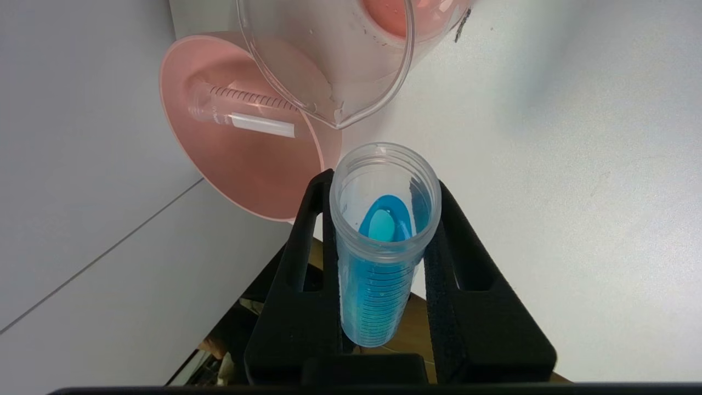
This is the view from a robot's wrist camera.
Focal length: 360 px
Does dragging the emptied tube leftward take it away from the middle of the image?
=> yes
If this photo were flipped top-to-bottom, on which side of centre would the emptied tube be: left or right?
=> left
